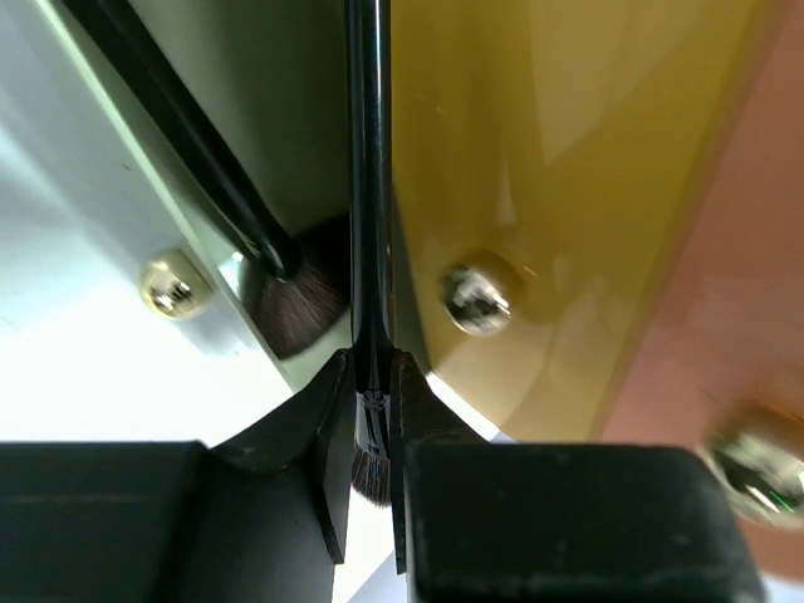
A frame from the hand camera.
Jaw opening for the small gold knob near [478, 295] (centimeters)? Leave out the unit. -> 2
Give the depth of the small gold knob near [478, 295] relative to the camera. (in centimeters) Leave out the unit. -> 13
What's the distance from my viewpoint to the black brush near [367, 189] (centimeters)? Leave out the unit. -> 11
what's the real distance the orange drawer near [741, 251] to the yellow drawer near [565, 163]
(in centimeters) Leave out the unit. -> 3
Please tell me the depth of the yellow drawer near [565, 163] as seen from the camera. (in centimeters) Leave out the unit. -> 10
